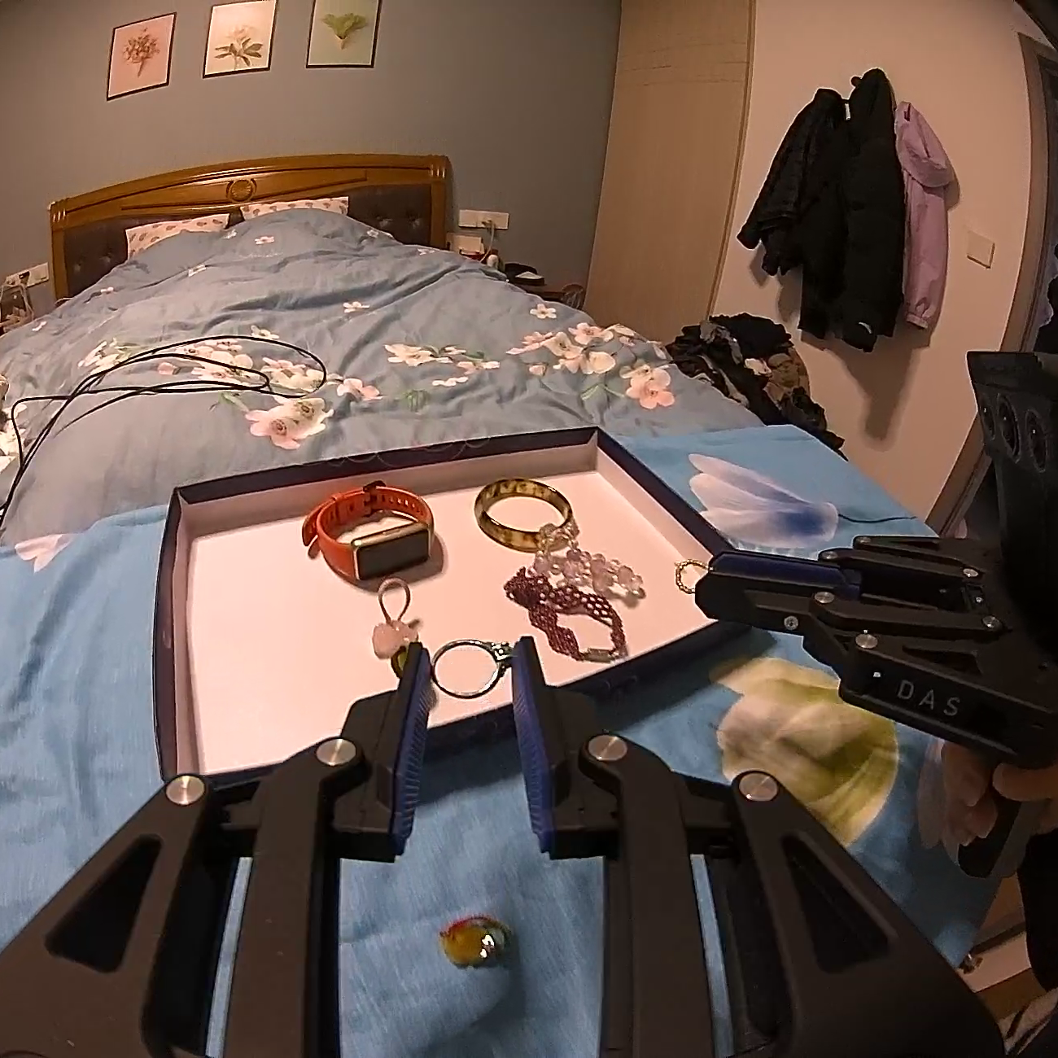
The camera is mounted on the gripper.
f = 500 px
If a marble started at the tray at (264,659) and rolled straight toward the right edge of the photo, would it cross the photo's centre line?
Yes.

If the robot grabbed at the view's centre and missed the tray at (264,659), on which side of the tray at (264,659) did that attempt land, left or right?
Right.

